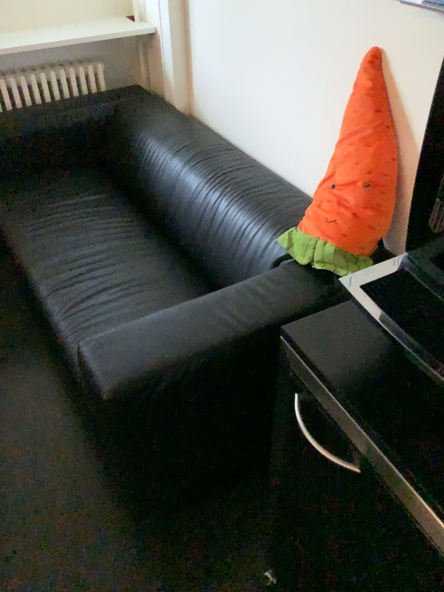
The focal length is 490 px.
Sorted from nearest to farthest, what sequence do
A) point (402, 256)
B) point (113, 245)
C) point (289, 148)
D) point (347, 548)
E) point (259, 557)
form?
point (402, 256) < point (347, 548) < point (259, 557) < point (289, 148) < point (113, 245)

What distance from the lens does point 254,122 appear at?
5.85 ft

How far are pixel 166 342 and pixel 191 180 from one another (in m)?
0.84

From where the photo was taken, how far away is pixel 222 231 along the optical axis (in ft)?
5.28

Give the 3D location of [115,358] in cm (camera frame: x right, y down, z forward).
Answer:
(-23, 15, 105)

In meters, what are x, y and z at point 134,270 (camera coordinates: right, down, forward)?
(-0.30, -0.07, 1.69)

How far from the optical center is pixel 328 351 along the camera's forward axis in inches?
28.0

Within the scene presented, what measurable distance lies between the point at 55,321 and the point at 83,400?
267 millimetres

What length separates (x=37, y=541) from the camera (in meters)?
1.40

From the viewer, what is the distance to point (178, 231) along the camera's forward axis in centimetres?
183

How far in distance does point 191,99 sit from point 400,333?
6.13 ft

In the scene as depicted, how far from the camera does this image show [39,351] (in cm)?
194

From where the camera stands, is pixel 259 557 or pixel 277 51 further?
pixel 277 51

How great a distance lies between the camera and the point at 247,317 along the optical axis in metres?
1.14

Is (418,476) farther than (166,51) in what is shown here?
No

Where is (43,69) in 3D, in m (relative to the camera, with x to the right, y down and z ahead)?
(-0.87, -1.09, 2.42)

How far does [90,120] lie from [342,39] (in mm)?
1355

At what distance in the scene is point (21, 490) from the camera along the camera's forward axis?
59.6 inches

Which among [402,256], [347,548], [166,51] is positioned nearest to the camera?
[402,256]

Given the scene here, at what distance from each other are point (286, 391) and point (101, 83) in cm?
224

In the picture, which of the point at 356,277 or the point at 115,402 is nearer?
the point at 356,277

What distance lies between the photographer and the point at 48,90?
7.89ft

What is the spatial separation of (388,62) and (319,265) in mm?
504
